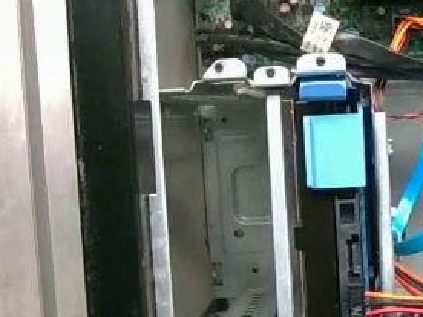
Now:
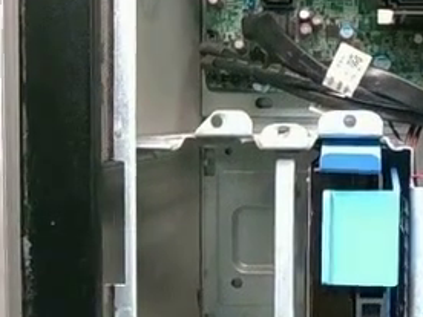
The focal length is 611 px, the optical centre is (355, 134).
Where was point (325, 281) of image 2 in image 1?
[310, 185]
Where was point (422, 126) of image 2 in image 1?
[386, 79]
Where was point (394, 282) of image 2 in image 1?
[363, 183]
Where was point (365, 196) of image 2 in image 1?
[336, 118]
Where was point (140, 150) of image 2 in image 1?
[161, 94]
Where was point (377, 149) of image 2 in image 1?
[343, 81]
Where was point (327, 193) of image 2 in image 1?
[306, 119]
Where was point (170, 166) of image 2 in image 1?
[179, 127]
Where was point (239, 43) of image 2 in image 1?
[228, 24]
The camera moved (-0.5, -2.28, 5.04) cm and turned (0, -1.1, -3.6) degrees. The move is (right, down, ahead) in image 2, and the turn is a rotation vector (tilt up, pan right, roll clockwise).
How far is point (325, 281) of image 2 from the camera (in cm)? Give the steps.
In image 1: (310, 185)
Lens distortion: small
Without the rotation = (310, 185) rotated by (0, 1.1, 3.6) degrees = (319, 182)
Shift in y = 182 - 281 = -99 px
Pixels from centre = 182 - 134 = 48 px
Depth = (focal length * move down - pixels from centre * move ahead) / shift = (611 * (-2.28) - 48 * 5.04) / (-99) = (-1393.08 - 241.92) / (-99) = -1635 / (-99) = 16.5 cm
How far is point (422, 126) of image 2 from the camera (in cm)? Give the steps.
In image 1: (386, 79)
Lens distortion: small
Without the rotation = (386, 79) rotated by (0, 1.1, 3.6) degrees = (401, 81)
Shift in y = 81 - 126 = -45 px
Pixels from centre = 81 - 134 = -53 px
Depth = (focal length * move down - pixels from centre * move ahead) / shift = (611 * (-2.28) - (-53) * 5.04) / (-45) = (-1393.08 - (-267.12)) / (-45) = -1125.96 / (-45) = 25.0 cm
